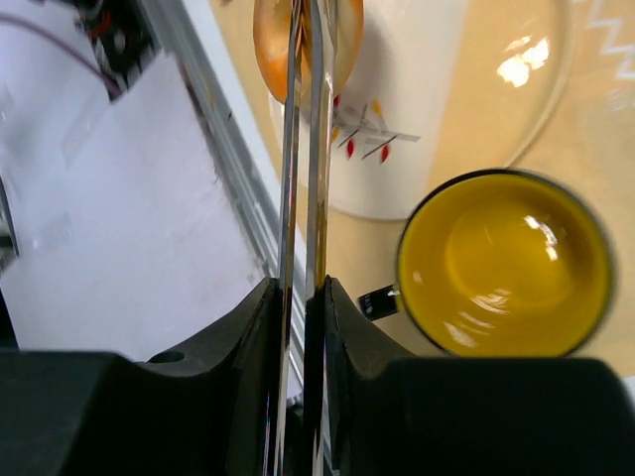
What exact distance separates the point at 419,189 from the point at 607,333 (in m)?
0.14

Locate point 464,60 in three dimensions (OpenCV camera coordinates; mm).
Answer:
(91, -114, 239)

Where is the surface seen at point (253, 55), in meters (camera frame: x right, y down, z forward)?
(-0.056, -0.164, 0.335)

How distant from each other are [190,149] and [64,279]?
13.48 inches

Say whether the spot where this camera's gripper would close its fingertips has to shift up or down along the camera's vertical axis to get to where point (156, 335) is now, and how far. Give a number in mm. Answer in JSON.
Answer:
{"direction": "down", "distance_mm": 91}

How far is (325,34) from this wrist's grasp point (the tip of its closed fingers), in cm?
9.9

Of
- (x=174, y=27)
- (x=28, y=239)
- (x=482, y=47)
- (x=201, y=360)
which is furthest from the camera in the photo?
(x=28, y=239)

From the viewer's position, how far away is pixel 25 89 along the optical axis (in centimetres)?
59.7

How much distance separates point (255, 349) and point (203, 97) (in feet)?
1.14

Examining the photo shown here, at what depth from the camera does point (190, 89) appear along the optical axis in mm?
391

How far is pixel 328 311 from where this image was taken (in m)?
0.11

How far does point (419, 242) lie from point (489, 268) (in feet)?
0.21

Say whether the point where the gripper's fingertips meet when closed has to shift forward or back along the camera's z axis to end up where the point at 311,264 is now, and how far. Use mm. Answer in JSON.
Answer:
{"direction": "back", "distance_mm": 18}

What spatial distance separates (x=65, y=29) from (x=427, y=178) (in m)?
0.55

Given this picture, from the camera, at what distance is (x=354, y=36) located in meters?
0.21

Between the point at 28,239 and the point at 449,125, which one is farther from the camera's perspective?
the point at 28,239

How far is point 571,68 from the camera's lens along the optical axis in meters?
0.21

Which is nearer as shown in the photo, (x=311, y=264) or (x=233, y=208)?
(x=311, y=264)

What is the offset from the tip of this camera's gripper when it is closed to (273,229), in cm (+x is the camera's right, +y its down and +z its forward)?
(-3.3, -2.9, 19.3)

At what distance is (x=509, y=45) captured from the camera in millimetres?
226

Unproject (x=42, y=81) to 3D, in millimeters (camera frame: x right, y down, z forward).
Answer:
(-407, -239, 566)

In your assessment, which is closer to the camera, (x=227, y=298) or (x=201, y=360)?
(x=201, y=360)

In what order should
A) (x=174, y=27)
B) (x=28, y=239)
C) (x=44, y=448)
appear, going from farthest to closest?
(x=28, y=239) > (x=174, y=27) > (x=44, y=448)

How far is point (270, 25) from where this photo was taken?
21.9 cm

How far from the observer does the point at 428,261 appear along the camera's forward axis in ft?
0.75

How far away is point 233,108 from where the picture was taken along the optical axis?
1.177ft

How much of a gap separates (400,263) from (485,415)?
16.0 centimetres
